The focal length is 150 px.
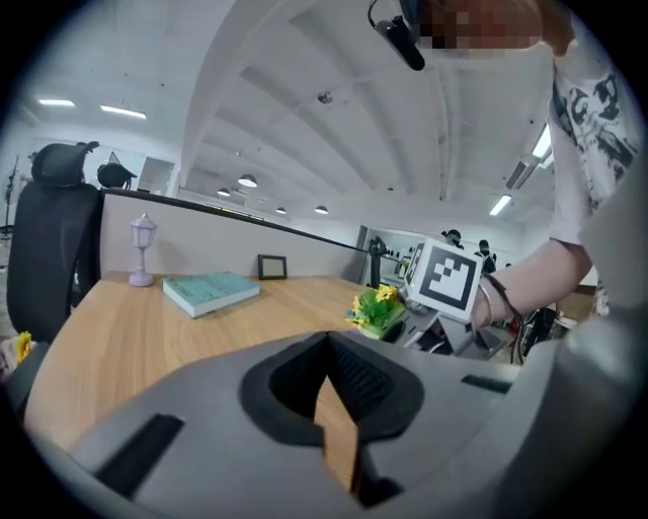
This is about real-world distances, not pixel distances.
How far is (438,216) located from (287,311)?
18.992 ft

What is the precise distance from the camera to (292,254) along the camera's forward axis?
81.0cm

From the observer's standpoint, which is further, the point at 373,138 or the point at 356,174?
the point at 356,174

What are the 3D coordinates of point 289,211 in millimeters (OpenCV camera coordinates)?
(-1668, -2126, 6863)

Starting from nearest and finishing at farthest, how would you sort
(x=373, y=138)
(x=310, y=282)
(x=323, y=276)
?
(x=310, y=282) < (x=323, y=276) < (x=373, y=138)

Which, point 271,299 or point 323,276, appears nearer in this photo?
point 271,299

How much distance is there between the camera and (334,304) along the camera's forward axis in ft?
1.82

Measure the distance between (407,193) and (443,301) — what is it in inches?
237.05

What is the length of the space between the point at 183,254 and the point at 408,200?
6.08 m

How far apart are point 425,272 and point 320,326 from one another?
314mm

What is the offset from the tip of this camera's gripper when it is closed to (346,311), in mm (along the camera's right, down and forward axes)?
(69, 139, 401)

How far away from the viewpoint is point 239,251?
22.90 inches

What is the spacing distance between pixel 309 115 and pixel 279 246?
357.1 centimetres

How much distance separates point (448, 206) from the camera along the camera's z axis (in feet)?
13.51

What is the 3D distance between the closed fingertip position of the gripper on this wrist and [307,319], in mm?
312

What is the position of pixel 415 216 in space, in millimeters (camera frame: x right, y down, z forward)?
(3236, -1437, 4865)

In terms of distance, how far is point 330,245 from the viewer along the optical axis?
1076 millimetres

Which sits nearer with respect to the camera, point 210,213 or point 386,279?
point 210,213

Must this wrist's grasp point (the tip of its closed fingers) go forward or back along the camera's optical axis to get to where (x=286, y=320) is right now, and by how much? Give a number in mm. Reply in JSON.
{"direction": "forward", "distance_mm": 252}

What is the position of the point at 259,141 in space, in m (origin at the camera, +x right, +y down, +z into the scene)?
(-1.776, -3.156, 3.390)

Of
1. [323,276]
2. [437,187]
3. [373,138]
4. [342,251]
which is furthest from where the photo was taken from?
[437,187]

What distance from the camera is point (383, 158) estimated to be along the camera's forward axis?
3521 millimetres

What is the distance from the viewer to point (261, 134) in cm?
319.6

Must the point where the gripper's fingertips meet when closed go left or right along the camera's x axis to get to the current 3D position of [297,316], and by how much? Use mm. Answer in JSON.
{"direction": "left", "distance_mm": 84}

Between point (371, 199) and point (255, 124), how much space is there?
15.259ft

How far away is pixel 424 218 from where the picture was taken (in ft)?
15.33

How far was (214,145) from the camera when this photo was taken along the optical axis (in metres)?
3.28
